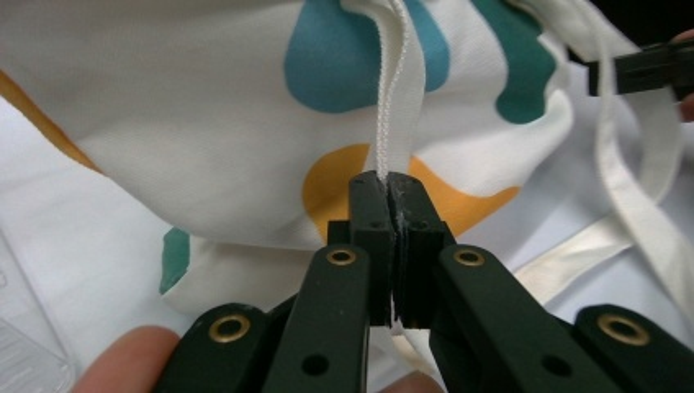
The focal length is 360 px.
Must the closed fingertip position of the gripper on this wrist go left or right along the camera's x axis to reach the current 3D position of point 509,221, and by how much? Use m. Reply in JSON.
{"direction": "right", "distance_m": 0.089}

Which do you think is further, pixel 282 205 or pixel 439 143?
pixel 439 143

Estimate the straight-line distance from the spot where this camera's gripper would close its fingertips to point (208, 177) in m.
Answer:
0.061

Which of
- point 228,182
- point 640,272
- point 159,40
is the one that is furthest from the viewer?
point 640,272

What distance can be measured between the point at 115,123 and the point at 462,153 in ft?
0.460

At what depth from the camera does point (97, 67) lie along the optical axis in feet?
0.343

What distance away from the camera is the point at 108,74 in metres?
0.106

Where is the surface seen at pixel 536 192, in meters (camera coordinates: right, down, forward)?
(0.125, -0.003, 0.234)

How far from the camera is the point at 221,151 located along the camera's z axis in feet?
0.411

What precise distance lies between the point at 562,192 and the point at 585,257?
0.052m

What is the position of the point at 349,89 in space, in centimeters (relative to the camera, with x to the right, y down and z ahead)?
(0.1, -3.4, 11.4)

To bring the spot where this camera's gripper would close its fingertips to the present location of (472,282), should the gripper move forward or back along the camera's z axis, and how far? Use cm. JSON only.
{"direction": "back", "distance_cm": 4.6}

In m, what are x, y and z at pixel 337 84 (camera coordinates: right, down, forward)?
(-0.003, -0.038, 0.121)

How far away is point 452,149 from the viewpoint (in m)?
0.166

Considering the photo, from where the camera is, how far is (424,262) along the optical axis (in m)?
0.081

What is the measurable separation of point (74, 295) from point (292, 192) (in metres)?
0.118

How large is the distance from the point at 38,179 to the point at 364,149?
0.663ft

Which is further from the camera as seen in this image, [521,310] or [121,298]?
[121,298]

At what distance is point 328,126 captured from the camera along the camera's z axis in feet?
0.431

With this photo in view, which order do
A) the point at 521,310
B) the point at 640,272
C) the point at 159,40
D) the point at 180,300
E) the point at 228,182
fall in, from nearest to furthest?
the point at 521,310 < the point at 159,40 < the point at 228,182 < the point at 180,300 < the point at 640,272

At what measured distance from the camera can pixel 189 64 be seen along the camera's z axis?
10.9 cm

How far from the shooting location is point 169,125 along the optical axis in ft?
0.390

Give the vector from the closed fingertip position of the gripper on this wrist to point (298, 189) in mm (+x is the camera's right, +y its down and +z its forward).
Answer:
(-29, -5, 27)

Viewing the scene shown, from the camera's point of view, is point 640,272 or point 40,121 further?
point 640,272

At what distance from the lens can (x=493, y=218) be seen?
8.49 inches

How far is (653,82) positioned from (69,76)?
0.298 m
